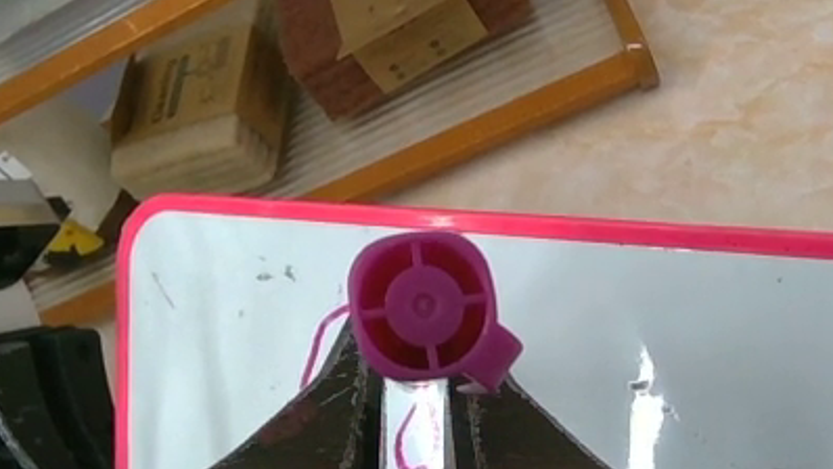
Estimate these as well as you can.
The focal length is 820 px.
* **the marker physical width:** 18 mm
